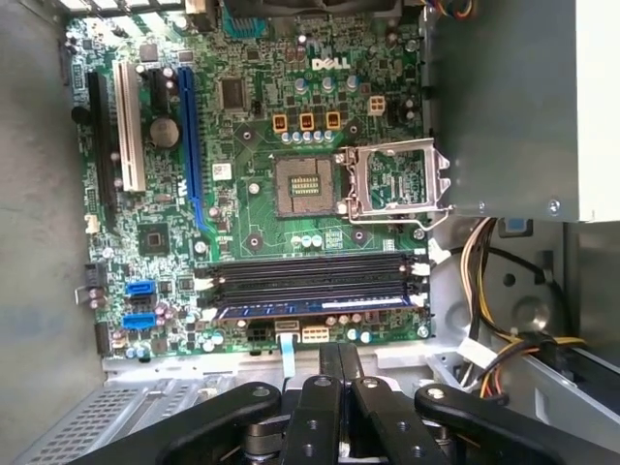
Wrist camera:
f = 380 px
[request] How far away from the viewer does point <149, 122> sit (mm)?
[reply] 267 mm
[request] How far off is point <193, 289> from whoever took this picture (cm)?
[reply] 27.8 cm
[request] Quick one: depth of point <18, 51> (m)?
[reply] 0.225 m
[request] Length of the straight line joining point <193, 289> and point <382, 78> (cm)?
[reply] 20.1 cm
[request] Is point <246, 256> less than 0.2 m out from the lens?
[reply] no
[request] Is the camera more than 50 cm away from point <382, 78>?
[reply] no
